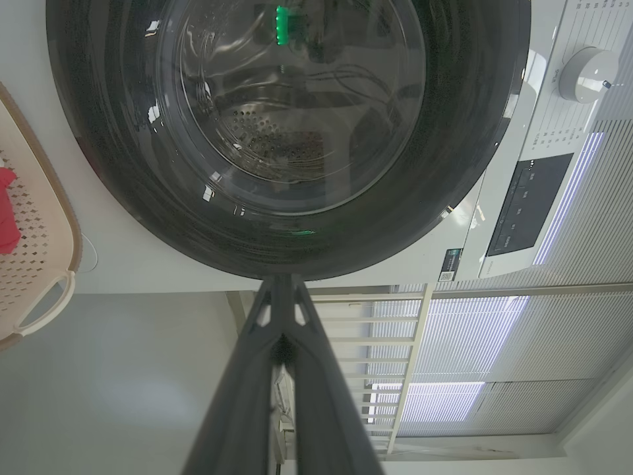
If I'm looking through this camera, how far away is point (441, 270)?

48.9cm.

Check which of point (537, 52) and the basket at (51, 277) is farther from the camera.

The basket at (51, 277).

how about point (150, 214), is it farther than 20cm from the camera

Yes.

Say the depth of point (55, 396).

55.1cm.

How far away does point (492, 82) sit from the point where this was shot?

33.3cm.

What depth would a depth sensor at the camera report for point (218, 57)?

36.7cm.

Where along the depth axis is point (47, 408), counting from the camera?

52.9cm.

